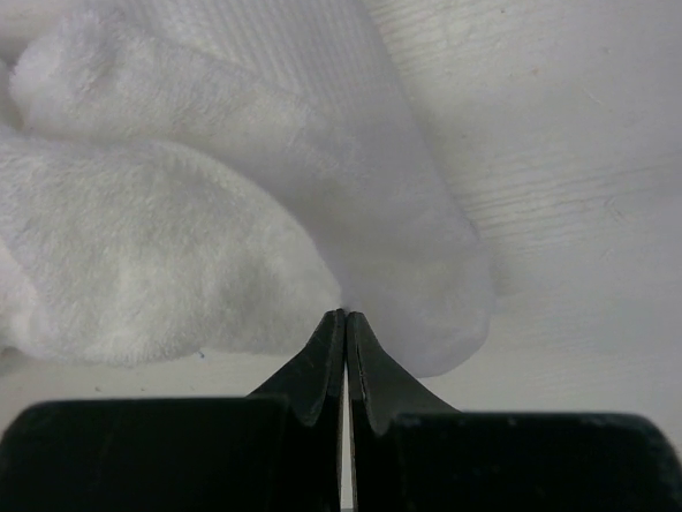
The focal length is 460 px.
[request] Estimate the camera's range to the spot at (201, 231). (in mm)
[reply] 184 millimeters.
[request] how far away is the spot at (508, 59) from the camera in this shot
(in mm)
[reply] 188 millimeters.
[request] The spot at (240, 341) or the spot at (279, 449): which one is farther away from the camera?
[reply] The spot at (240, 341).
[request] In three-dimensional space, how far apart are the spot at (240, 341) and the spot at (14, 165) (mm)?
[reply] 116 millimeters.
[request] What's the distance from my viewpoint to the spot at (91, 104) (mm)?
[reply] 196 millimeters.
[request] I want to know how far the spot at (493, 85) is from the camera. (in mm)
[reply] 192 millimeters.
[request] Please tell me the depth of the spot at (14, 165) as seen from the camera. (in mm)
[reply] 185 millimeters.
